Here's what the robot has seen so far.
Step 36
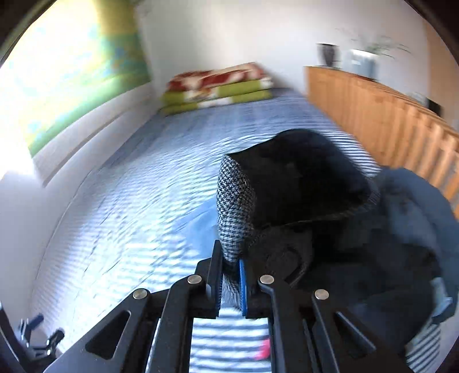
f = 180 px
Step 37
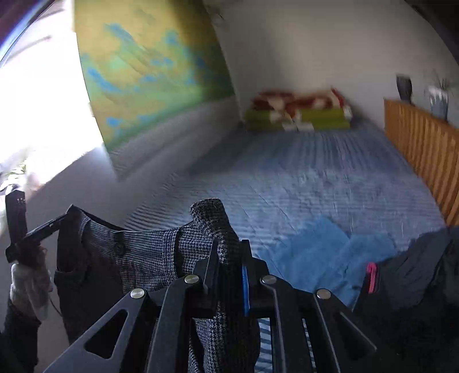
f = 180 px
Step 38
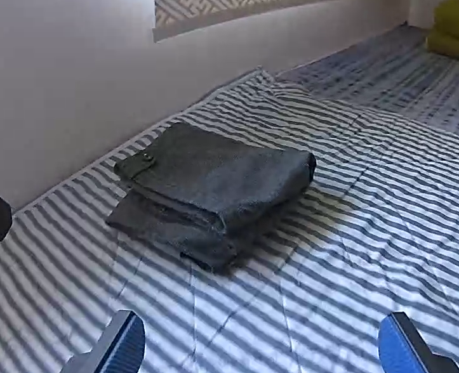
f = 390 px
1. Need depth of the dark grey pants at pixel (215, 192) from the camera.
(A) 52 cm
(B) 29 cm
(A)
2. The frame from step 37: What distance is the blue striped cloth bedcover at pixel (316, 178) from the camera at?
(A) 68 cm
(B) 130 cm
(A)
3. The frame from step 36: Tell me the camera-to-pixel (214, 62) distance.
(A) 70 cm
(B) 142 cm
(B)
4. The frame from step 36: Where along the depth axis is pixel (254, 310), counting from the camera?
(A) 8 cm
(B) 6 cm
(B)
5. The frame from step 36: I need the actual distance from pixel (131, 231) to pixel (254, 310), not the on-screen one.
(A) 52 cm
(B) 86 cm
(A)
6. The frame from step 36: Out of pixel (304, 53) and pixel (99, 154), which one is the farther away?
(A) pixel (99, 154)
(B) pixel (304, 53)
(B)
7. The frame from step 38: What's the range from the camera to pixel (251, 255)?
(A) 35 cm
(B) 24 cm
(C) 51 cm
(C)
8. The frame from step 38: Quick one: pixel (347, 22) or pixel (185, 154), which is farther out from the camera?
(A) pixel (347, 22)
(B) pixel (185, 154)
(A)
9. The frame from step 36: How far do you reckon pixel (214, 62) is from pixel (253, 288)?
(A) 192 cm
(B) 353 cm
(A)
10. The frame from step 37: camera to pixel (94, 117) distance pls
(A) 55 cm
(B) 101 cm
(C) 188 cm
(A)
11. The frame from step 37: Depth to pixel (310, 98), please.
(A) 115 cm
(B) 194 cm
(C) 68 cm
(A)
